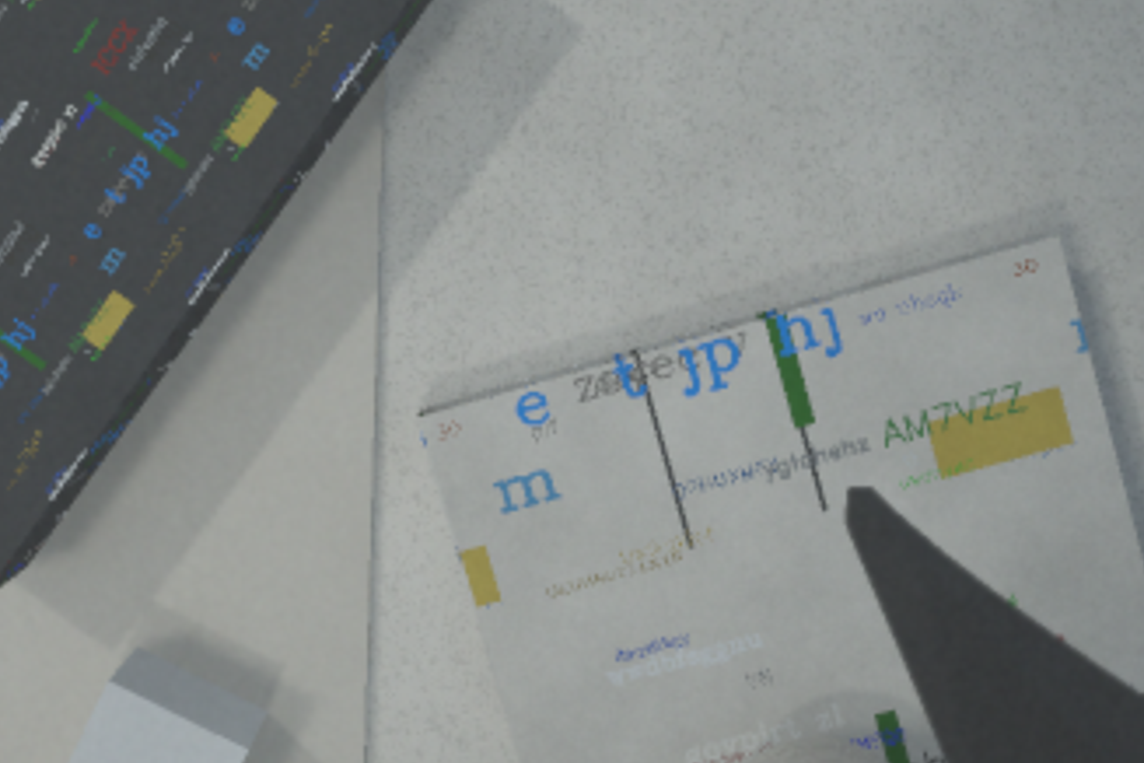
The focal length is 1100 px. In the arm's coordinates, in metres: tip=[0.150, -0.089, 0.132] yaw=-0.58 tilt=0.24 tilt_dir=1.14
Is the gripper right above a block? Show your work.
Block: at (162, 733)
Where the gripper would land: (471, 320)
Gap right in the picture ≈ -0.073 m
Gap up in the picture ≈ -0.095 m
Picture right, in the arm's axes = (cos(yaw), sin(yaw)) = (cos(-0.58), sin(-0.58)) = (0.836, -0.548)
Picture up, in the arm's axes = (-sin(yaw), cos(yaw)) = (0.548, 0.836)
Move = gap right × picture right + gap up × picture up = -0.073 × (0.836, -0.548) + (-0.095) × (0.548, 0.836) = (-0.113, -0.039) m
New position = tip + move = (0.150, -0.089) + (-0.113, -0.039) = (0.037, -0.128) m
Length of the move = √((-0.113)² + (-0.039)²) = 0.120 m
Lined up (within 0.02 m)? 0.120 ≥ 0.02, so no
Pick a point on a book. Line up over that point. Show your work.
Book: at (725, 537)
Where the gripper would land: (471, 320)
Gap right in the picture ≈ 0.062 m
Gap up in the picture ≈ -0.050 m
Picture right, in the arm's axes = (cos(yaw), sin(yaw)) = (cos(-0.58), sin(-0.58)) = (0.836, -0.548)
Picture up, in the arm's axes = (-sin(yaw), cos(yaw)) = (0.548, 0.836)
Move = gap right × picture right + gap up × picture up = 0.062 × (0.836, -0.548) + (-0.050) × (0.548, 0.836) = (0.024, -0.076) m
New position = tip + move = (0.150, -0.089) + (0.024, -0.076) = (0.174, -0.165) m
Length of the move = √(0.024² + (-0.076)²) = 0.080 m
Lined up before the move (within 0.02 m)? 0.080 ≥ 0.02, so no
